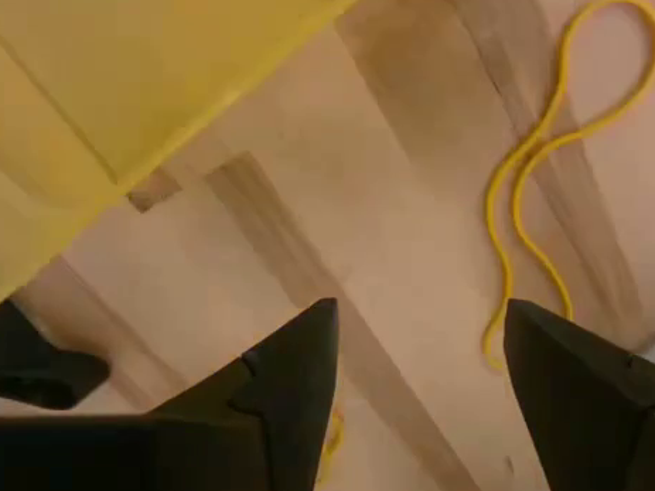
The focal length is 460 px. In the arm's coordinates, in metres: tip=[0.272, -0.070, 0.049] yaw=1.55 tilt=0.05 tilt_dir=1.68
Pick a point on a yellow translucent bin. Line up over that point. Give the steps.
Yellow translucent bin: pixel (88, 75)
Spot straight below the gripper: (407, 237)
Gap right in the picture ≈ -0.099 m
Gap up in the picture ≈ 0.056 m
Picture right, in the arm's axes = (cos(yaw), sin(yaw)) = (cos(1.55), sin(1.55)) = (0.021, 1.000)
Picture up, in the arm's axes = (-sin(yaw), cos(yaw)) = (-1.000, 0.021)
Move = gap right × picture right + gap up × picture up = -0.099 × (0.021, 1.000) + 0.056 × (-1.000, 0.021) = (-0.058, -0.098) m
Target = tip + move = (0.272, -0.070) + (-0.058, -0.098) = (0.214, -0.168) m
Distance to move = √((-0.058)² + (-0.098)²) = 0.114 m
Lined up before the move (within 0.02 m)? 0.114 ≥ 0.02, so no
